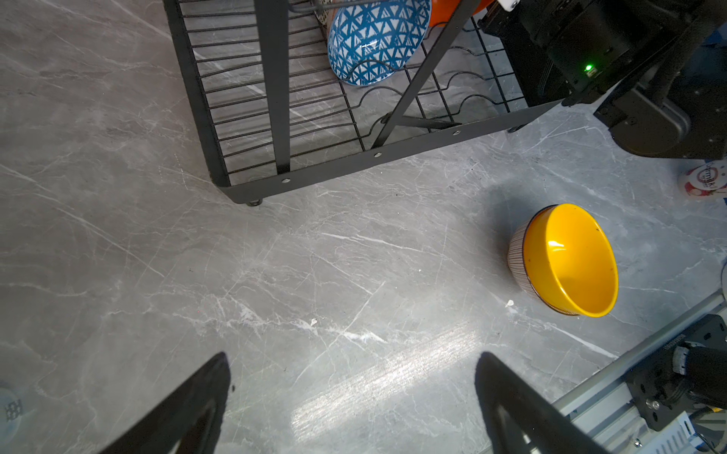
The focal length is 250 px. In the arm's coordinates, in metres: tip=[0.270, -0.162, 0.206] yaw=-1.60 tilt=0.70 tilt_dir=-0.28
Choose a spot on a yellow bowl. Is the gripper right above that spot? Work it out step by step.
Yellow bowl: pixel (569, 260)
Going straight down, the gripper lands at: (322, 310)
Gap right in the image ~ 0.293 m
Gap up in the image ~ 0.050 m
Image right, in the arm's axes = (cos(yaw), sin(yaw)) = (cos(-1.60), sin(-1.60)) = (-0.029, -1.000)
Image up, in the arm's axes = (-sin(yaw), cos(yaw)) = (1.000, -0.029)
Move = gap right * image right + gap up * image up = 0.293 * (-0.029, -1.000) + 0.050 * (1.000, -0.029) = (0.042, -0.294) m
Goal = tip + move = (0.270, -0.162) + (0.042, -0.294) = (0.312, -0.456) m
Length of the move = sqrt(0.042**2 + (-0.294)**2) = 0.297 m
Lined up (within 0.02 m)? 0.297 >= 0.02, so no
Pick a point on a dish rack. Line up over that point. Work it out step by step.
Dish rack: pixel (281, 139)
Going straight down, the gripper lands at: (322, 310)
Gap right in the image ~ -0.038 m
Gap up in the image ~ 0.119 m
Image right, in the arm's axes = (cos(yaw), sin(yaw)) = (cos(-1.60), sin(-1.60)) = (-0.029, -1.000)
Image up, in the arm's axes = (-sin(yaw), cos(yaw)) = (1.000, -0.029)
Move = gap right * image right + gap up * image up = -0.038 * (-0.029, -1.000) + 0.119 * (1.000, -0.029) = (0.120, 0.035) m
Goal = tip + move = (0.270, -0.162) + (0.120, 0.035) = (0.390, -0.127) m
Length of the move = sqrt(0.120**2 + 0.035**2) = 0.125 m
Lined up to begin with (within 0.02 m)? 0.125 >= 0.02, so no
